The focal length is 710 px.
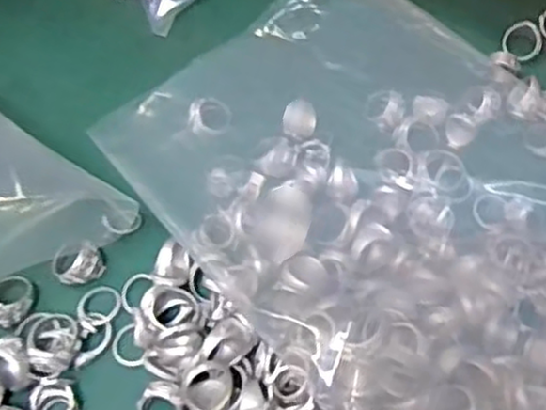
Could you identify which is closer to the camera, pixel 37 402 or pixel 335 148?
pixel 37 402

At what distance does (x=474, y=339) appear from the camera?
352 millimetres

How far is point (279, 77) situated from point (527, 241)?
174mm

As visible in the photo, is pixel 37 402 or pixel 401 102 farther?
pixel 401 102

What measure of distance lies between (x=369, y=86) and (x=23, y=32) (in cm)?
24.5

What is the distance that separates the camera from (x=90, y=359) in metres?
0.387

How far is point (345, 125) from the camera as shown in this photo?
1.389ft

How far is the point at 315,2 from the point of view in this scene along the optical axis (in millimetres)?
440

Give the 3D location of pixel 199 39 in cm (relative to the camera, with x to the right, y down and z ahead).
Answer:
(-4.9, -11.3, 48.1)

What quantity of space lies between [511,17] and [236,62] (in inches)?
7.14

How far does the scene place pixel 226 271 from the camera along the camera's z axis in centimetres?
38.6

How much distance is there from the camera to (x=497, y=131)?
0.405m

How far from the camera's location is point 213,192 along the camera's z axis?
412 mm

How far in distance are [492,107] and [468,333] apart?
0.439 ft

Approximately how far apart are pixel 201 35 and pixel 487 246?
23.6 cm

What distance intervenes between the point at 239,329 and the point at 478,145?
6.74 inches

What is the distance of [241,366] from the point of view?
368 millimetres

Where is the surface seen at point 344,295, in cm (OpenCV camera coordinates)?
(3.7, 4.4, 36.6)

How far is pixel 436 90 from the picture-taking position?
1.380 ft

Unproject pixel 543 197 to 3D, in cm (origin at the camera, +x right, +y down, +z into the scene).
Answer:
(14.8, -0.4, 38.1)
